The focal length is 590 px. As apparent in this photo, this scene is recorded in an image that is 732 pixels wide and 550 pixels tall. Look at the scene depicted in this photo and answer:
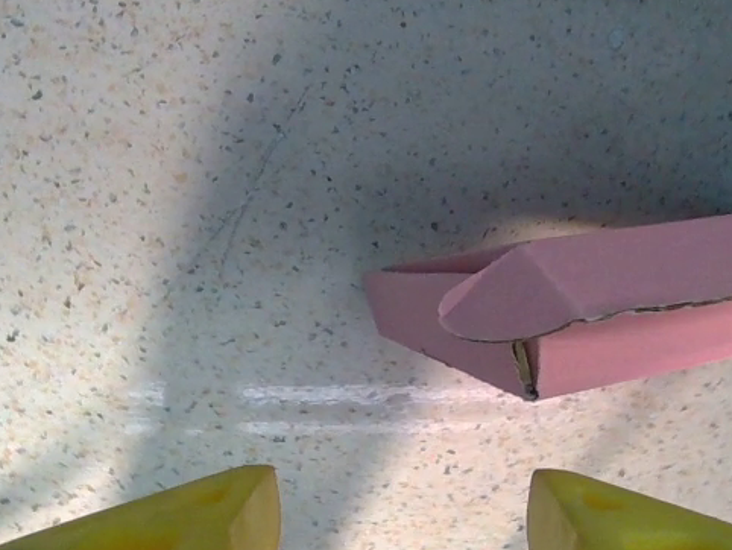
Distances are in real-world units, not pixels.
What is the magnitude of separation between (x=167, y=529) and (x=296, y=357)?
201 mm

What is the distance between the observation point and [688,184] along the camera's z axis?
11.09 inches

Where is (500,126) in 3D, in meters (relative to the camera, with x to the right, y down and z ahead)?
(0.060, -0.066, 0.261)

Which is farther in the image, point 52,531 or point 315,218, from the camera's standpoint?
point 315,218

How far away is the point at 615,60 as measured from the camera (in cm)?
26.2

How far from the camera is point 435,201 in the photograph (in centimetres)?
26.5

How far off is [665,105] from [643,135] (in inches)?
0.69

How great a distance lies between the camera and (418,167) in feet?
0.854

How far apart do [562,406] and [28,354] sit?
25.0 cm

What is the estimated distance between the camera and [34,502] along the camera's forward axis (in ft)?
0.880

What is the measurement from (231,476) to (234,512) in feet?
0.039

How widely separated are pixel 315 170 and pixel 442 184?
5.7 centimetres

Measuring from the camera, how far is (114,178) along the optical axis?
243mm

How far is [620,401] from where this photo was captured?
0.304 metres

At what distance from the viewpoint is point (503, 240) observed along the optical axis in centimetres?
27.4

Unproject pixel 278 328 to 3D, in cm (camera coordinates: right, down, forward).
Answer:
(-3.9, 2.4, 26.7)

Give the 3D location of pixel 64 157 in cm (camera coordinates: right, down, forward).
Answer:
(-11.9, -4.6, 23.8)

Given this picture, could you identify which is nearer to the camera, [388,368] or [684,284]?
[684,284]

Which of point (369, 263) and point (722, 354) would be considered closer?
point (722, 354)

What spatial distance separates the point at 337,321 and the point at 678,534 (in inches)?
8.25

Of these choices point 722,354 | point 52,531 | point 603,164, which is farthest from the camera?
point 603,164

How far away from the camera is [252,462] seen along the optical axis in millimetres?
279

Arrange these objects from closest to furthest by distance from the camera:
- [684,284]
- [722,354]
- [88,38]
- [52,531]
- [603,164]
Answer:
[52,531] < [684,284] < [722,354] < [88,38] < [603,164]
